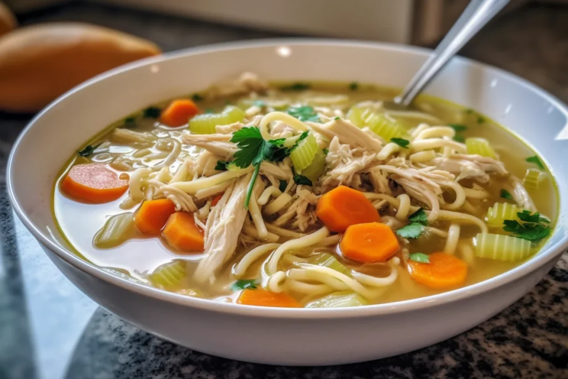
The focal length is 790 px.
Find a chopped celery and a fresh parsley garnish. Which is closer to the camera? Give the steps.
Chopped celery: at (377, 123), depth ≈ 34.3 cm
Fresh parsley garnish: at (256, 152), depth ≈ 29.7 cm
Comparison: 29.7 < 34.3
Closer: fresh parsley garnish
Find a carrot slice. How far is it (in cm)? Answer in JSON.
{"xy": [94, 183], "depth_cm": 31.9}
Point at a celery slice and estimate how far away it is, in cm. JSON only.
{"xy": [338, 301], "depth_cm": 26.4}
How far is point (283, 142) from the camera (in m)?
0.30
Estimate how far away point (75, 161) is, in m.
0.34
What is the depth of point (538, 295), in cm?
28.7
